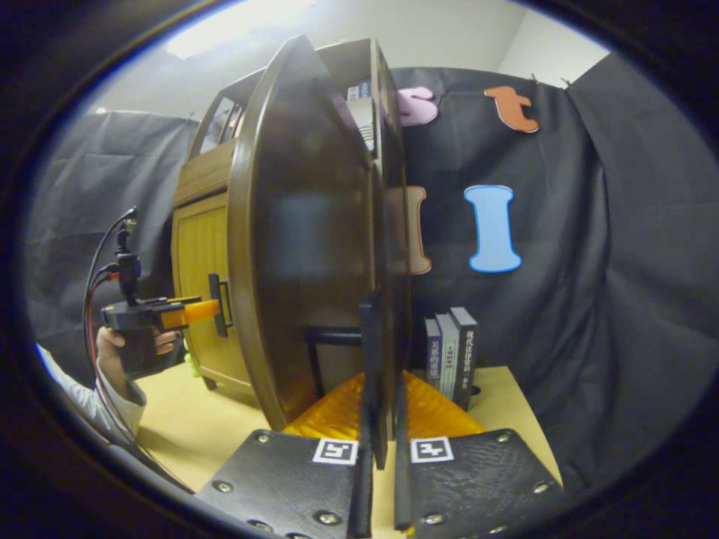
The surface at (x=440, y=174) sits 0.653 m from the camera.
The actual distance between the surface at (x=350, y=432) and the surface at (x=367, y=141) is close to 0.394 m.
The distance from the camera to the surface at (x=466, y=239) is 0.637 m.
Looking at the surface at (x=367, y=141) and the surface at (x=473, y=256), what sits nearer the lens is the surface at (x=367, y=141).
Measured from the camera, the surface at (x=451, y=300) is 0.656 m away.
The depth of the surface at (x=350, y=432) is 0.072 m.
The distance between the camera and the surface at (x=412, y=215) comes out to 0.674 m.
